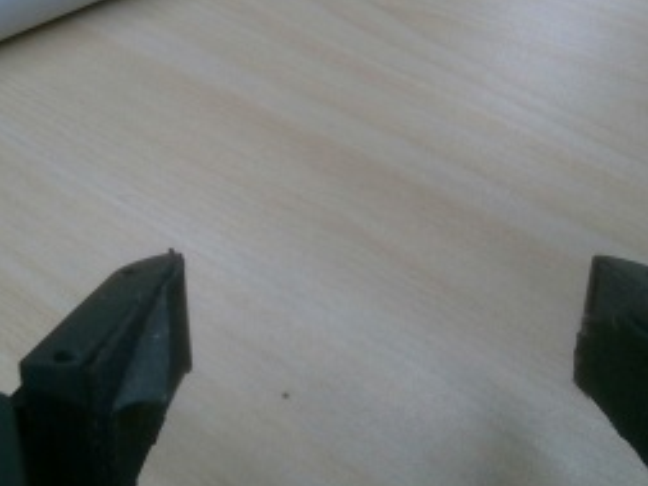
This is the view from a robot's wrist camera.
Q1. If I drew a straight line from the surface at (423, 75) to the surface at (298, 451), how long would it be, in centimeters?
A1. I get 12.4 centimeters.

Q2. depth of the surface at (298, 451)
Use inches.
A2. The camera is 4.9 inches from the surface at (298, 451).

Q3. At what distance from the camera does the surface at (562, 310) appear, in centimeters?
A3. 13.9 centimeters, roughly.

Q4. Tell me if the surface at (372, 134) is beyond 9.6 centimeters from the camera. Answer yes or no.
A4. yes

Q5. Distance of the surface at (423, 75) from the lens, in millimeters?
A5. 183 millimeters from the camera.

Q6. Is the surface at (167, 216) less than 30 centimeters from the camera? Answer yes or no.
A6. yes

